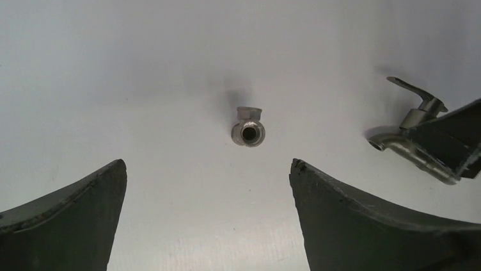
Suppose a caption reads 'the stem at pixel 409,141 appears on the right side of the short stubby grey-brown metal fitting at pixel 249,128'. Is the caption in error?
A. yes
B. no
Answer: B. no
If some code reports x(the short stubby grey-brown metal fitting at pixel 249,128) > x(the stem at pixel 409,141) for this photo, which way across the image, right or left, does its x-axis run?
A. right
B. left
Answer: B. left
